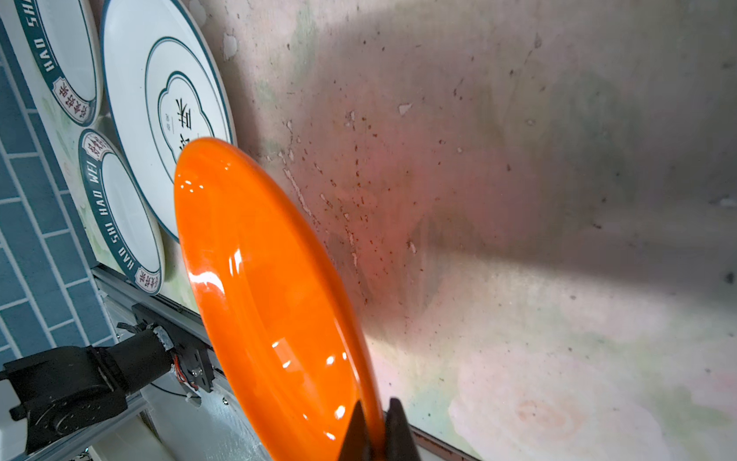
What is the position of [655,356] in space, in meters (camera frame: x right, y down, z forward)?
(0.108, 0.044, 0.107)

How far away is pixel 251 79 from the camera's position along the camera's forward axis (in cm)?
18.7

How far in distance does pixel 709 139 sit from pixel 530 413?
0.12m

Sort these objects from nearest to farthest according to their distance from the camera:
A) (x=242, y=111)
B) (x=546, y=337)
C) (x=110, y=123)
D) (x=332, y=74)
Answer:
(x=546, y=337), (x=332, y=74), (x=242, y=111), (x=110, y=123)

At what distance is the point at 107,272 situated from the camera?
55.9 cm

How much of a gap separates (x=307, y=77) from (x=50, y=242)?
2.135 ft

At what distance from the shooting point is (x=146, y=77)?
9.80 inches

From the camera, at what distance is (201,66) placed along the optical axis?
0.661 ft

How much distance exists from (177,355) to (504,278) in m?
0.43

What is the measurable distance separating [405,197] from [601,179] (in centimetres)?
7.7

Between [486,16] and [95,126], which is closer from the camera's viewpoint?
[486,16]

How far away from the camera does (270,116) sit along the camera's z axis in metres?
0.19

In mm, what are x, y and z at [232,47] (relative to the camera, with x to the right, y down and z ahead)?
(-83, -104, 189)

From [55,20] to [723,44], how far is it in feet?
1.60

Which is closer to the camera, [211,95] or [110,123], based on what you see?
[211,95]

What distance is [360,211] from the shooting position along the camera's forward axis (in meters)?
0.17

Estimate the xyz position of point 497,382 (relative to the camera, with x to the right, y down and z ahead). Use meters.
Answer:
(0.066, 0.073, 0.147)

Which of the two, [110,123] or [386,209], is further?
[110,123]

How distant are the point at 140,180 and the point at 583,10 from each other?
0.34 meters

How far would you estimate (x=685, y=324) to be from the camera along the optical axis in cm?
10.0

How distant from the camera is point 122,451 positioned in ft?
2.07

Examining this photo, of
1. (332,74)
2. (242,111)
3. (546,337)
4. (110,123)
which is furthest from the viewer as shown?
(110,123)

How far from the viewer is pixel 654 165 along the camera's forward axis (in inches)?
3.71
